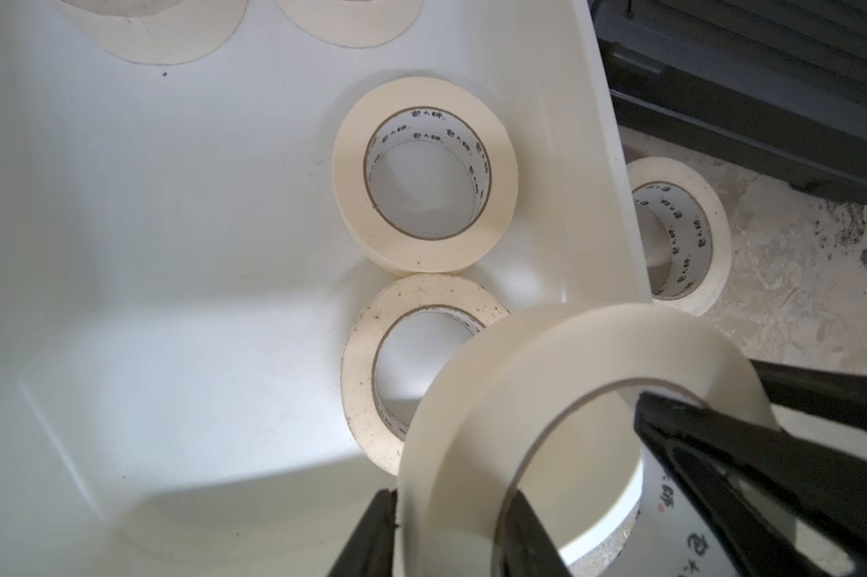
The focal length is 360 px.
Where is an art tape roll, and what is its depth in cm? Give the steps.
Pixel: (418, 109)
Edge pixels: (420, 77), (430, 272)
Size in the image = sqrt((430 - 420)**2 + (272 - 77)**2) = 195 px
Real size ~ 11.5 cm
Depth = focal length * real size / size in the image = 360 * 11.5 / 195 = 21.2 cm
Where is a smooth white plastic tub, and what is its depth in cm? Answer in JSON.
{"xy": [164, 479], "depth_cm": 21.4}
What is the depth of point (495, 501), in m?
0.076
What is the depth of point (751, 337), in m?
0.304
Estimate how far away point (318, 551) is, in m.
0.209
